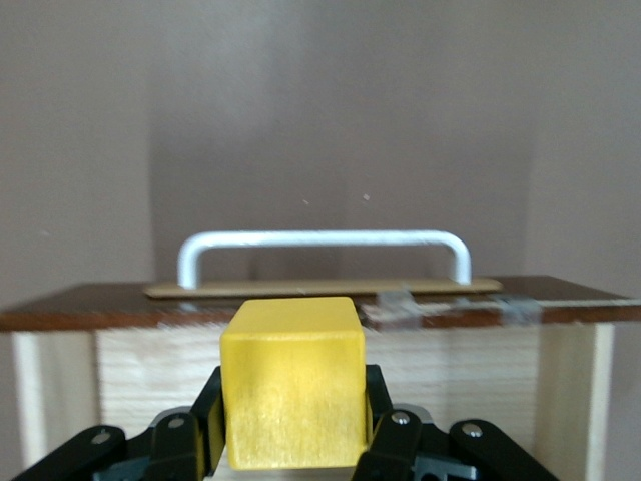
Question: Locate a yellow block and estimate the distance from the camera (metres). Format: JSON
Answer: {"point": [291, 381], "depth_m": 0.135}

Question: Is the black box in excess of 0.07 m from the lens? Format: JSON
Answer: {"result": null}

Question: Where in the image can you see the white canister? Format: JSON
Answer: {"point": null}

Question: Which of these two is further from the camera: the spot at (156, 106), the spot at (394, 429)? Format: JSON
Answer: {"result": "spot at (156, 106)"}

